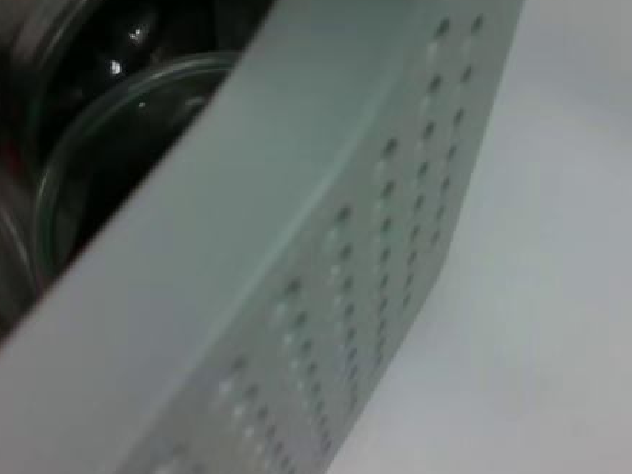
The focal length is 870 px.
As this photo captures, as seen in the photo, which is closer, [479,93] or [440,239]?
[479,93]

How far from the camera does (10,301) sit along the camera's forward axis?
0.667 ft

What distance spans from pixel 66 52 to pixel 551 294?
126 mm

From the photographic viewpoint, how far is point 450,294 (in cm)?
21.8

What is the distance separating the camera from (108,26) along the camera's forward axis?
0.188 metres

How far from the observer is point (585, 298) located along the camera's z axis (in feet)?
0.706

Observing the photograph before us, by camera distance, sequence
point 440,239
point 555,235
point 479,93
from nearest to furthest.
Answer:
1. point 479,93
2. point 440,239
3. point 555,235

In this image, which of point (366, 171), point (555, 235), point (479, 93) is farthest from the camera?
point (555, 235)

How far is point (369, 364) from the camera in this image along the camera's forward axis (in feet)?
0.567

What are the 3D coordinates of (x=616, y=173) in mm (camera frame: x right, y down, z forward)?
(79, -17, 228)

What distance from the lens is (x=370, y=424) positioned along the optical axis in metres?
0.206

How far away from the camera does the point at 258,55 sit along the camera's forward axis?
0.191ft

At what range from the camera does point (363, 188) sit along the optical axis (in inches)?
3.82

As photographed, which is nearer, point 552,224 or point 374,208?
point 374,208

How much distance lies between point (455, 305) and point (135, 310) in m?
0.170

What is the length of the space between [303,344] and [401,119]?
3.1cm

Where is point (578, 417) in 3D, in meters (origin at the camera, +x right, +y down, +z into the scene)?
(0.061, 0.042, 0.204)

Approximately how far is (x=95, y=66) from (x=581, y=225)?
12.5 centimetres

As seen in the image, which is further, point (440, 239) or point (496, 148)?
point (496, 148)

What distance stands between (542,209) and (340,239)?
0.454 ft

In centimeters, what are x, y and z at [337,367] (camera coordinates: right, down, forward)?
(0.3, 2.1, 13.9)

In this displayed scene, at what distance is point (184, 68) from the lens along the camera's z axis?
0.180 metres

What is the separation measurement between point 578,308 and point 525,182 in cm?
3.7
